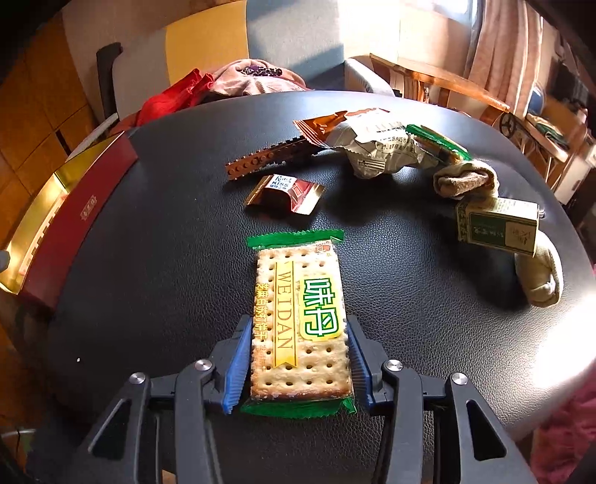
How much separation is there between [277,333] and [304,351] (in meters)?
0.016

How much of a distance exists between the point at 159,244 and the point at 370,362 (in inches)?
7.98

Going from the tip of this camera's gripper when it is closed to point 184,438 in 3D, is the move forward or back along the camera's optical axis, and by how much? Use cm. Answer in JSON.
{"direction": "back", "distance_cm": 8.4}

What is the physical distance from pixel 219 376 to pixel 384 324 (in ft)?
0.360

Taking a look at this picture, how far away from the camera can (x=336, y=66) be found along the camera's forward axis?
0.701 m

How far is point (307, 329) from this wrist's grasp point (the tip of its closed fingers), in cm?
1.6

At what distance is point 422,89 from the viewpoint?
1.967 feet

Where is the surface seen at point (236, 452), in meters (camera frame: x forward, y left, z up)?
(0.103, 0.038, -0.121)

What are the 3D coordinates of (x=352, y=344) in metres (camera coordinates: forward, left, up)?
(0.101, -0.026, -0.039)

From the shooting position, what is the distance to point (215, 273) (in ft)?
0.559

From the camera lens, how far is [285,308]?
0.119 m

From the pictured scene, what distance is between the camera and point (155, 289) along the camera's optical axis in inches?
6.52

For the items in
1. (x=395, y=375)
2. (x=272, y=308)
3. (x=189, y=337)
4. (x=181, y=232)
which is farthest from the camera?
(x=181, y=232)

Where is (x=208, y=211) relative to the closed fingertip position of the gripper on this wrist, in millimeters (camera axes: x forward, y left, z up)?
(79, 88, 85)

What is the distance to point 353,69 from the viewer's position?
697 millimetres

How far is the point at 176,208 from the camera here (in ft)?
0.707

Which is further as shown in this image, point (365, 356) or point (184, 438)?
point (365, 356)

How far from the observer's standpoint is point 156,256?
0.603ft

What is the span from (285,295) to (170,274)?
112 millimetres

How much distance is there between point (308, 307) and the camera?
0.393ft

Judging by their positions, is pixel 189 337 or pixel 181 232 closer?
pixel 189 337

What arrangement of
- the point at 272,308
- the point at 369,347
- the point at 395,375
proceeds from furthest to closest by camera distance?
1. the point at 272,308
2. the point at 369,347
3. the point at 395,375

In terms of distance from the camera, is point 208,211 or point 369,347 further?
point 208,211

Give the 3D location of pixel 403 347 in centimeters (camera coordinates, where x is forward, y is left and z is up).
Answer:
(13.2, -7.0, -5.7)

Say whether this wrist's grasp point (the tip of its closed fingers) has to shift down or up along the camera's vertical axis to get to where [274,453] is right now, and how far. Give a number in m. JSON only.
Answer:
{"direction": "down", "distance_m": 0.081}

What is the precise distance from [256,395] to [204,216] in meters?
0.170

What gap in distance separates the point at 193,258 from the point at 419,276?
0.182m
